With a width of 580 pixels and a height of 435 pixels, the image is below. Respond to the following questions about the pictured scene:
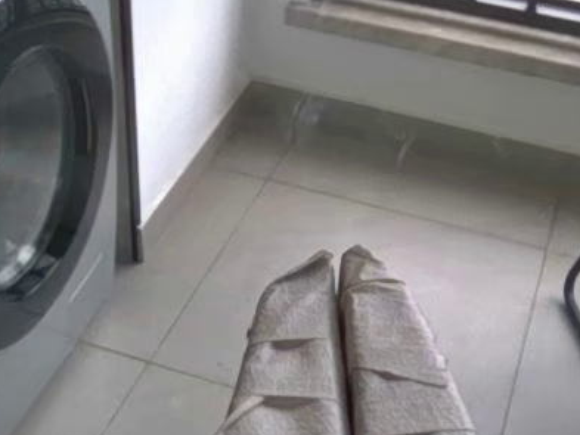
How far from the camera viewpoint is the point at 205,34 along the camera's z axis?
1.843 metres

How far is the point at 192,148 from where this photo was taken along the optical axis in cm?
189.3

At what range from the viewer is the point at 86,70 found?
4.208ft

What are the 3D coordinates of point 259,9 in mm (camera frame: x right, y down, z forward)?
(-70, -425, 2056)

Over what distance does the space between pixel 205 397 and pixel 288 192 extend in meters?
0.580

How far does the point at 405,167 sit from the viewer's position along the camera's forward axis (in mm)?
2050

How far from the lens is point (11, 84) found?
1136 millimetres

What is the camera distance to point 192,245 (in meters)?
1.801

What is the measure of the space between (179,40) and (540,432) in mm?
904

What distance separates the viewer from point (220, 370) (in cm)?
155.0

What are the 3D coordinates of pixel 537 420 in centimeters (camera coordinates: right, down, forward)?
(39.1, 32.7, 150.8)

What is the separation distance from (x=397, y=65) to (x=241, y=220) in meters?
0.476

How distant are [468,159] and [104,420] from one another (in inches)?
39.79

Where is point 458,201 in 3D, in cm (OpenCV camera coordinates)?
(33.6, -2.6, 196.9)

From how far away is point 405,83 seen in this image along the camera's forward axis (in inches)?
80.80

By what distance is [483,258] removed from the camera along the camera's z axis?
183.0 cm

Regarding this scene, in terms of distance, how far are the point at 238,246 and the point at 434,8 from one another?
26.19 inches
